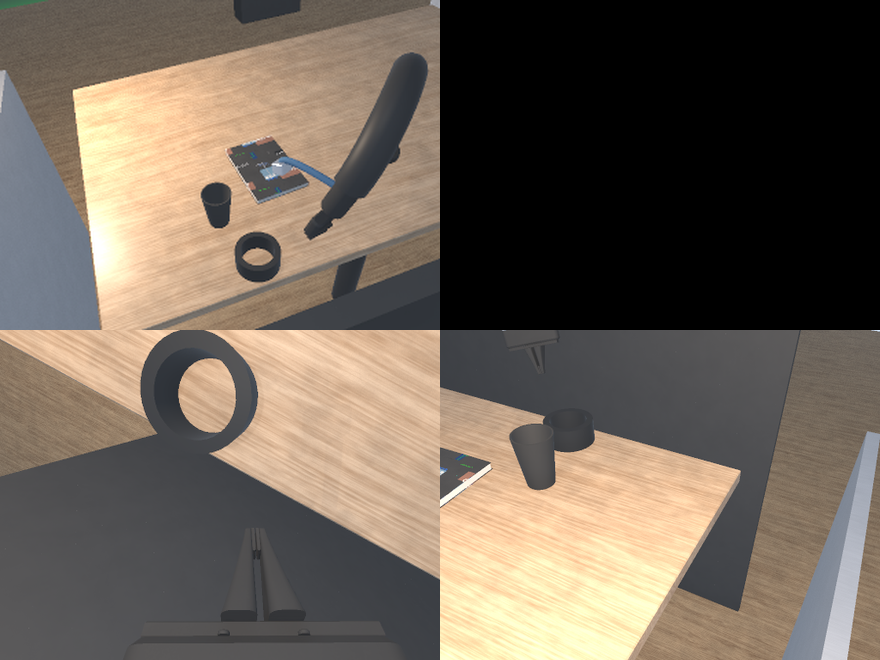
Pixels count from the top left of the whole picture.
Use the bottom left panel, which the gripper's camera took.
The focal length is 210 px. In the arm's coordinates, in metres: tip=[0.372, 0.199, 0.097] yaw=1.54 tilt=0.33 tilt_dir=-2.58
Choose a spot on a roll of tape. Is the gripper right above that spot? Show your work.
Roll of tape: at (167, 390)
Where the gripper would land: (266, 477)
Gap right in the picture ≈ -0.102 m
Gap up in the picture ≈ 0.094 m
Picture right, in the arm's axes = (cos(yaw), sin(yaw)) = (cos(1.54), sin(1.54)) = (0.031, 1.000)
Picture up, in the arm's axes = (-sin(yaw), cos(yaw)) = (-1.000, 0.031)
Move = gap right × picture right + gap up × picture up = -0.102 × (0.031, 1.000) + 0.094 × (-1.000, 0.031) = (-0.097, -0.099) m
Goal = tip + move = (0.372, 0.199) + (-0.097, -0.099) = (0.275, 0.100) m
Distance to move = √((-0.097)² + (-0.099)²) = 0.139 m
Lined up (within 0.02 m)? 0.139 ≥ 0.02, so no
